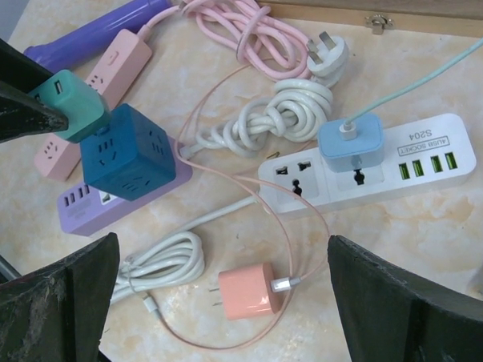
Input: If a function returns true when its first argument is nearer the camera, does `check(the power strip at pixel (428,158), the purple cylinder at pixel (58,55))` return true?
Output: yes
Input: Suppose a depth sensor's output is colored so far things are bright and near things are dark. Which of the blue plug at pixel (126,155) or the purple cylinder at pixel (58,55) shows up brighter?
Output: the purple cylinder
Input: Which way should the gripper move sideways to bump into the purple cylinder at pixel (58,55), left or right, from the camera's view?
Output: left
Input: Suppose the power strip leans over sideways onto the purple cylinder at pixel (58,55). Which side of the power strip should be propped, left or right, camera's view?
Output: left
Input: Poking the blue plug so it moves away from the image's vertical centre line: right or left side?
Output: right
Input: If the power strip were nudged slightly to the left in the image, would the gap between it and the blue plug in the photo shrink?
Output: yes
